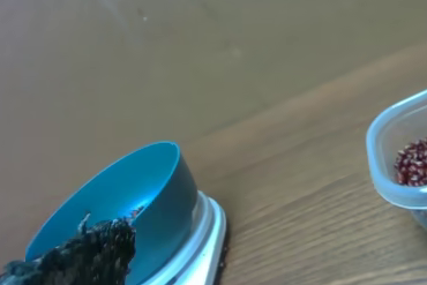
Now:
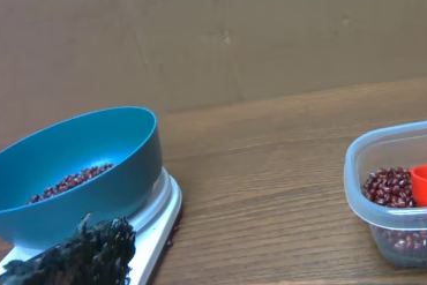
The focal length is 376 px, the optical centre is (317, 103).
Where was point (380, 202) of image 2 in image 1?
[414, 179]
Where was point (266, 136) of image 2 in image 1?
[295, 136]
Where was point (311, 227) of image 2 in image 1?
[353, 219]
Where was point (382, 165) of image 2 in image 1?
[410, 139]
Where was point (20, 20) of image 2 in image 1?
[48, 86]
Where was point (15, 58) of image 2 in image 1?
[55, 122]
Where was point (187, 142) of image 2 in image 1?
[223, 161]
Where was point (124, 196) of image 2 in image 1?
[165, 232]
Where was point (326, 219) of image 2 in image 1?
[367, 208]
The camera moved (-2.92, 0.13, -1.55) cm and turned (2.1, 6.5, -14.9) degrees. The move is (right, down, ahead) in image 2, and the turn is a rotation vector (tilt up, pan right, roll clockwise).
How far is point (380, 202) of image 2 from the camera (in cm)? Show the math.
In image 1: (414, 179)
Lens distortion: small
With the camera's turn undone = (414, 179) rotated by (-2.1, -6.5, 14.9) degrees = (347, 208)
Shift in x = 347 − 380 = -33 px
Pixels from centre = 347 − 317 = 30 px
Depth = (focal length × move right − pixels from centre × move ahead) ÷ shift = (376 × (-2.92) − 30 × (-1.55)) ÷ (-33) = (-1097.92 − (-46.5)) ÷ (-33) = -1051.42 ÷ (-33) = 31.9 cm
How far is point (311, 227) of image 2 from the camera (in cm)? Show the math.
In image 1: (353, 219)
Lens distortion: small
With the camera's turn undone = (353, 219) rotated by (-2.1, -6.5, 14.9) degrees = (278, 234)
Shift in x = 278 − 311 = -33 px
Pixels from centre = 278 − 317 = -39 px
Depth = (focal length × move right − pixels from centre × move ahead) ÷ shift = (376 × (-2.92) − (-39) × (-1.55)) ÷ (-33) = (-1097.92 − 60.45) ÷ (-33) = -1158.37 ÷ (-33) = 35.1 cm
